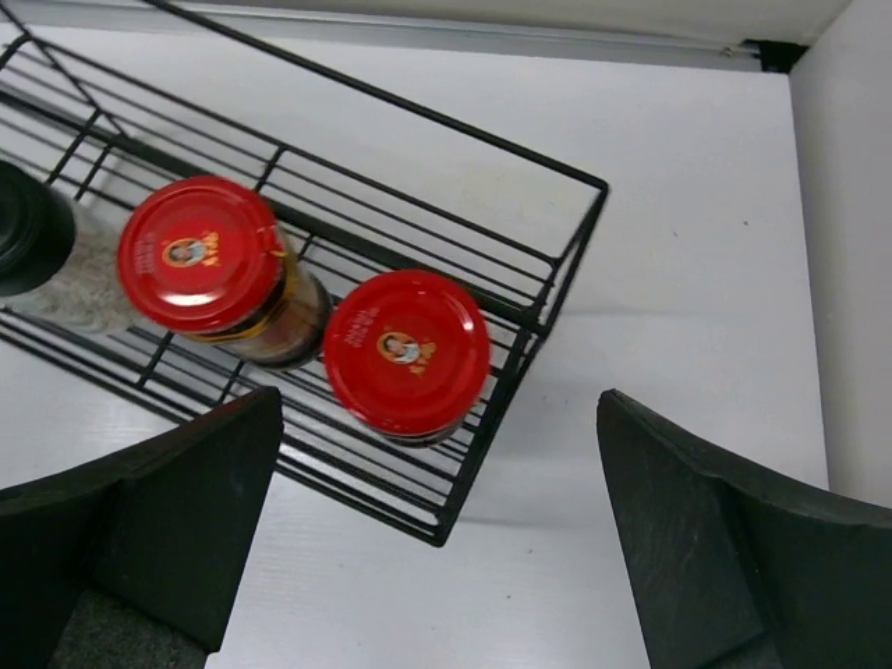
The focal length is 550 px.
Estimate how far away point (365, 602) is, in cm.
44.4
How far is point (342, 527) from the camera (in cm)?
45.6
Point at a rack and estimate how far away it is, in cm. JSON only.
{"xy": [103, 133], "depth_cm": 50.0}
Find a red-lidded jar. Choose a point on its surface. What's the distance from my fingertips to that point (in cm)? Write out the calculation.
Where the fingertips would meet: at (436, 401), depth: about 14.9 cm
Red-lidded jar: at (407, 340), depth: about 21.3 cm
Forward = object depth - fingertip depth = 21.3 - 14.9 = 6.4 cm
Right of the fingertips: about -1.4 cm
Down from the fingertips: about -1.5 cm
Total distance = sqrt(forward^2 + right^2 + down^2) = sqrt(6.4^2 + (-1.4)^2 + (-1.5)^2) = 6.7 cm
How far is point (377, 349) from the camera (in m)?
0.211
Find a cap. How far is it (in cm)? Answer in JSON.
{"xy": [35, 216], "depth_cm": 24.7}
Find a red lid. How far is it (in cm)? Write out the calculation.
Location: (200, 250)
Opposite edges: (164, 326), (235, 184)
Apparent size = sqrt((235 - 164)^2 + (326 - 184)^2) = 159 px
Actual size: about 6.4 cm
Distance = focal length * actual size / apparent size = 550 * 6.4 / 159 = 22.1 cm
